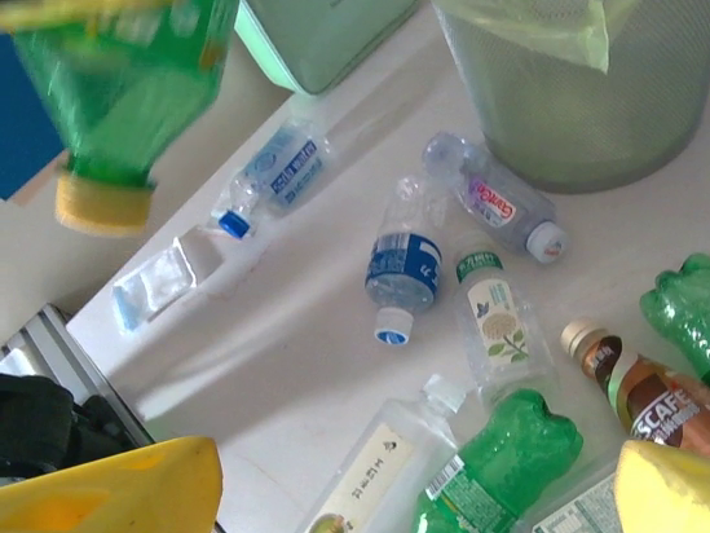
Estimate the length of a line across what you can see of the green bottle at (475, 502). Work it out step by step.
Real size ≈ 5.3 cm
Edges: (441, 473), (509, 531)
Size in the image = √((509 - 441)² + (531 - 473)²) = 89 px
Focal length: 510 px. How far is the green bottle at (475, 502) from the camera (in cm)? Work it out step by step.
Depth = focal length × real size / size in the image = 510 × 5.3 / 89 = 30.4 cm
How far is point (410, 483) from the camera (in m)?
0.340
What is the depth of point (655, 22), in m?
0.330
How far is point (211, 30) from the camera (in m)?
0.161
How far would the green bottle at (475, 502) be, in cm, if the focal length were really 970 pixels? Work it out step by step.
Depth = focal length × real size / size in the image = 970 × 5.3 / 89 = 57.8 cm
